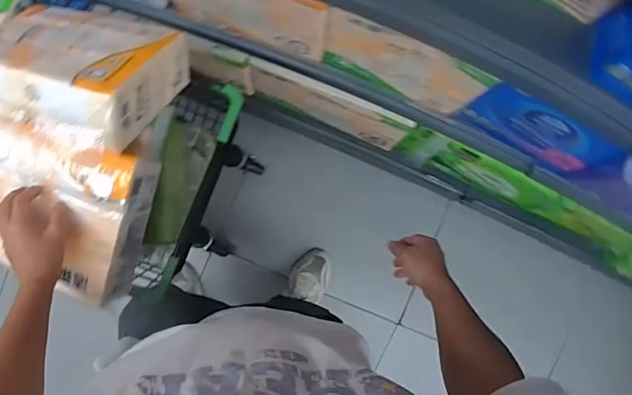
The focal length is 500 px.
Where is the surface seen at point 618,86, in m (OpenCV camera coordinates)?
(0.395, -0.133, 0.544)

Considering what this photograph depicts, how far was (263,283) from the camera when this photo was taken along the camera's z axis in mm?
1409

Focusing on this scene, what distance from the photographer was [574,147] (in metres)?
0.793

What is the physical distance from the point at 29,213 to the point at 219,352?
1.034 feet

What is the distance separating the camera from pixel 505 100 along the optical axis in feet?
2.538

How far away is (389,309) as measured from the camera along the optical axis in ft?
4.817

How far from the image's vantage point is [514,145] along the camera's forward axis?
914 mm

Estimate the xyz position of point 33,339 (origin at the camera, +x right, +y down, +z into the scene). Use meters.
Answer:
(-0.279, 0.149, 0.434)

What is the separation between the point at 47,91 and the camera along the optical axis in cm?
51.9

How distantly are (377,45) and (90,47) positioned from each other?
430 mm

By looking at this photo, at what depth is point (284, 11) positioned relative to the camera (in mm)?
751

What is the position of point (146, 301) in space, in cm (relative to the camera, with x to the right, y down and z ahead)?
(-25.7, 16.3, 73.0)

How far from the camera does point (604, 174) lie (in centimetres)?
80.6

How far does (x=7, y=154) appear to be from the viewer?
0.584m
